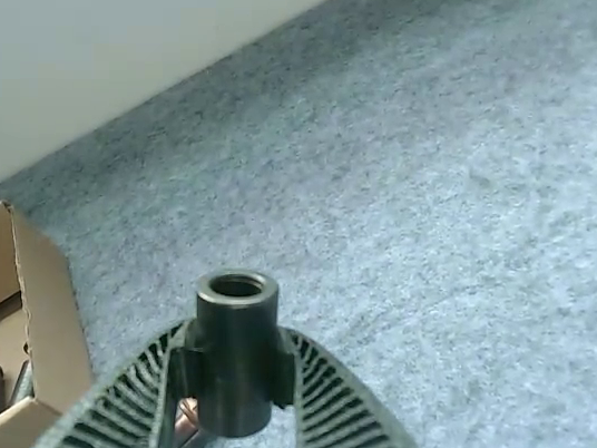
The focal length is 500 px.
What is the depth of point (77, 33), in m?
0.392
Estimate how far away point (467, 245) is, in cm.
22.3
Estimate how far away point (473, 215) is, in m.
0.232
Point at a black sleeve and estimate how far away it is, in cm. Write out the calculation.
Position in the image: (237, 390)
Edges: (237, 271), (237, 437)
Size in the image = 437 − 271 = 166 px
True size ≈ 3.7 cm
Distance from the camera = focal length × true size ÷ size in the image = 500 × 3.7 ÷ 166 = 11.1 cm
